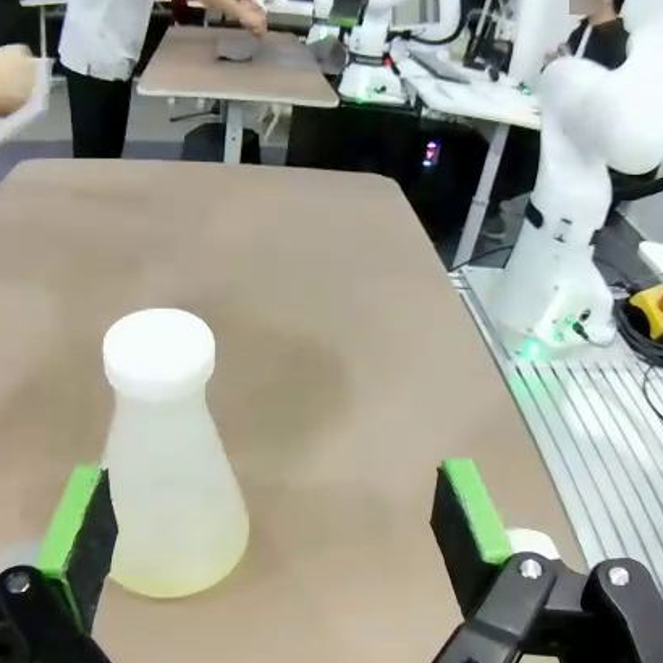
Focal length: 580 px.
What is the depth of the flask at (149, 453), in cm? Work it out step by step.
True span ≈ 6.1 cm
Endpoints: (105, 457), (223, 449)
Span in the image = √((223 - 105)² + (457 - 449)²) = 118 px
Distance from the camera = focal length × true span / span in the image = 580 × 6.1 / 118 = 30.0 cm
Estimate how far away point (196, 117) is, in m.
3.58
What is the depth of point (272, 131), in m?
2.91
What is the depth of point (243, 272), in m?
0.63
